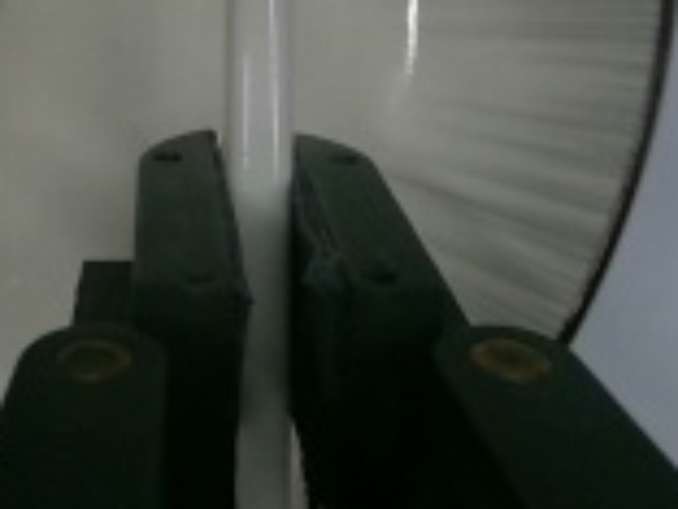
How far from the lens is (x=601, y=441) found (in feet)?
0.23

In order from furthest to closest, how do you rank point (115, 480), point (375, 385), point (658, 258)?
1. point (658, 258)
2. point (375, 385)
3. point (115, 480)

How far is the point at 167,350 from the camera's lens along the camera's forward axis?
0.249 feet

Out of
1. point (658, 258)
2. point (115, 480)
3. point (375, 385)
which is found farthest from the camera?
point (658, 258)

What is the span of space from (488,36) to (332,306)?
0.166 ft

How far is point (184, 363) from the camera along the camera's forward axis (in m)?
0.08

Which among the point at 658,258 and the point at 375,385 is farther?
the point at 658,258

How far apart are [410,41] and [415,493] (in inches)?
2.07

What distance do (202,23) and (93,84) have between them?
0.01 meters

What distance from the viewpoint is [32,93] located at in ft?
0.30

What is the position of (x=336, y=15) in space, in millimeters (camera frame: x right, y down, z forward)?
(0, -26, 102)

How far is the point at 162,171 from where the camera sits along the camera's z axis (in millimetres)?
89

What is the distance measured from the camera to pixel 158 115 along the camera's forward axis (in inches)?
3.68

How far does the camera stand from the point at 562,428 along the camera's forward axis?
0.228 ft

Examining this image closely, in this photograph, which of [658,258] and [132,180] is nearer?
[132,180]

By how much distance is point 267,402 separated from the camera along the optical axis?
0.09m

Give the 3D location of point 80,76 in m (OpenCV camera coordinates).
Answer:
(-0.026, -0.018, 0.091)

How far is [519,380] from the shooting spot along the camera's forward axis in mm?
74

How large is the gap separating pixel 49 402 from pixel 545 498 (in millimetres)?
33

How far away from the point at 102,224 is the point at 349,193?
2.6 cm

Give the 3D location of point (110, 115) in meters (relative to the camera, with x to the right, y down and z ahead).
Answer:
(-0.023, -0.014, 0.092)

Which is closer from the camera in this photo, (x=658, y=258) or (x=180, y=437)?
(x=180, y=437)
